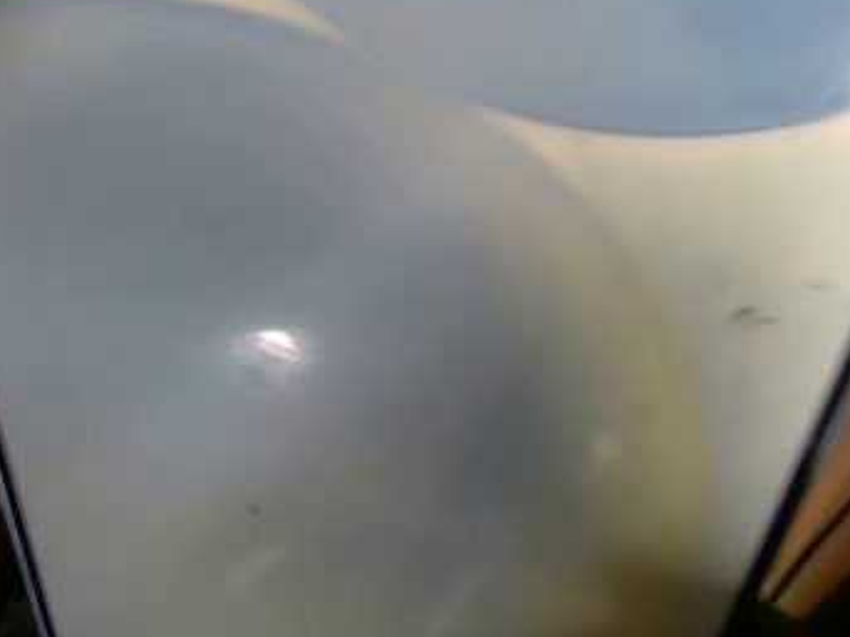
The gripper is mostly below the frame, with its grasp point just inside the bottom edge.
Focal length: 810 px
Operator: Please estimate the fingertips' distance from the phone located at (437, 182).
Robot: 52 millimetres.
